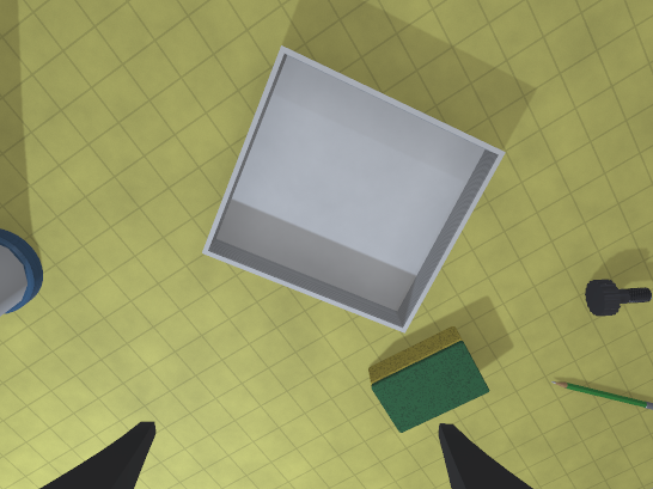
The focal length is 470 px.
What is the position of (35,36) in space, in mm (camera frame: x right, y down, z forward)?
(-261, -186, 426)

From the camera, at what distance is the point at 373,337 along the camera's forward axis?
530 mm

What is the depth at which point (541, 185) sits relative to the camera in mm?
476

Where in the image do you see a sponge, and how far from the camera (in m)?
(427, 379), 0.504 m

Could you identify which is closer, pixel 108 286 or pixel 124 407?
pixel 108 286

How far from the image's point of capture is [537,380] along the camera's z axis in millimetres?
552

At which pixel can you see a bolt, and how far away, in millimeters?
(611,298), 478 millimeters

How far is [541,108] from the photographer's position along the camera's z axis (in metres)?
0.451

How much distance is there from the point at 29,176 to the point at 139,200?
0.350 feet

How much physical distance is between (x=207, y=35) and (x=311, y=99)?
10.9 centimetres

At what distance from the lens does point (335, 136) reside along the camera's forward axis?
455 mm

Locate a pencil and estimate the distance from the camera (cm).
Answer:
(606, 395), 55.1 cm

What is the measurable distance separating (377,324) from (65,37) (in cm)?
41.3

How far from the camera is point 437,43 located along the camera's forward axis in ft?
1.414

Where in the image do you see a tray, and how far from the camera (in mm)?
[348,193], 473 mm

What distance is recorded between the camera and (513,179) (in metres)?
0.473

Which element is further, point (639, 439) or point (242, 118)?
point (639, 439)

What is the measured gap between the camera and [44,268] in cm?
49.8

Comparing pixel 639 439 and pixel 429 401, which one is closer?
pixel 429 401

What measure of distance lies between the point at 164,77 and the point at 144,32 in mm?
40

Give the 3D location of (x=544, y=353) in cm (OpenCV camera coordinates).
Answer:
(25.1, 12.5, 54.0)
